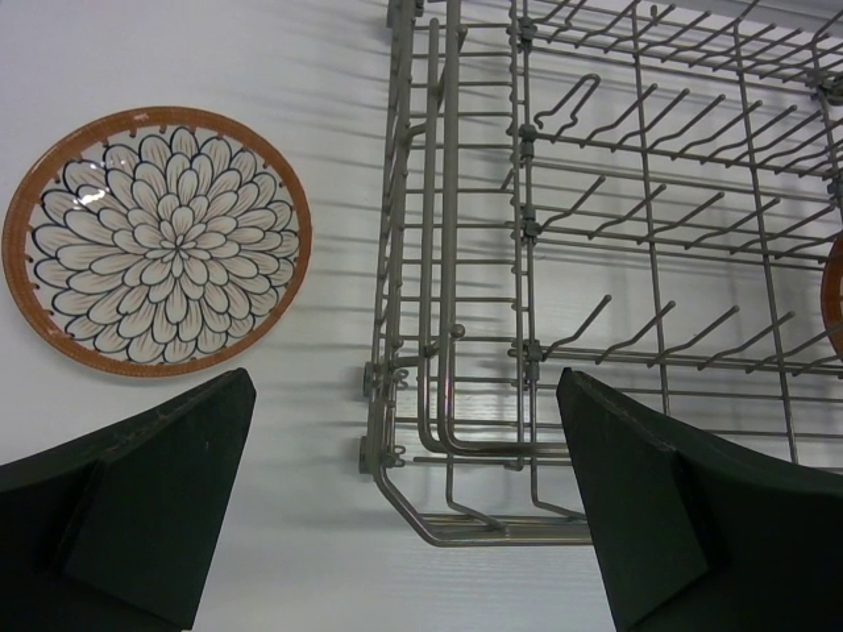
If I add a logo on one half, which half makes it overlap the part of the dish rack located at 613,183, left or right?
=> Right.
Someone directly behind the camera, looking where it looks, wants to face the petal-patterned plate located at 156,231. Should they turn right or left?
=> Left.
